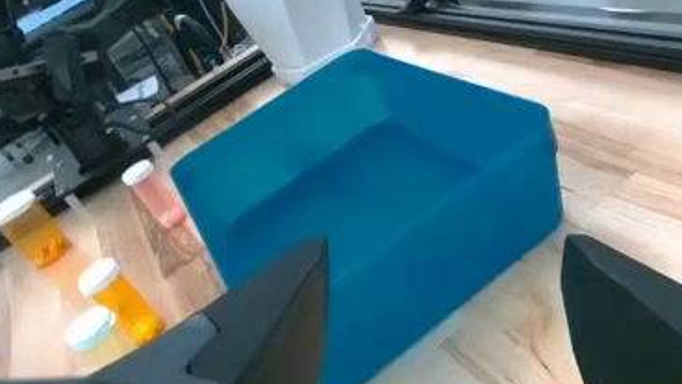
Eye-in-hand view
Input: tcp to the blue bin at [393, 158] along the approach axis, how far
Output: 0.349 metres
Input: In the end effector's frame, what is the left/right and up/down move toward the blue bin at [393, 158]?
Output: left: 0.003 metres and down: 0.112 metres
